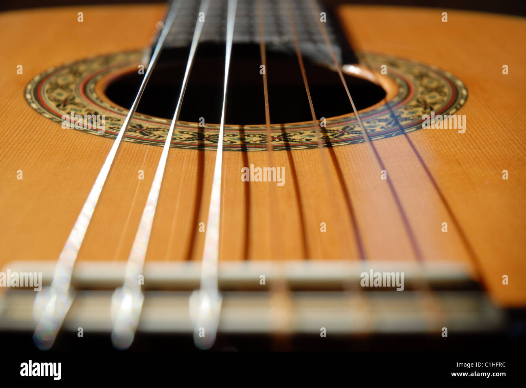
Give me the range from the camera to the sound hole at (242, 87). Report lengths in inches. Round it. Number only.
9
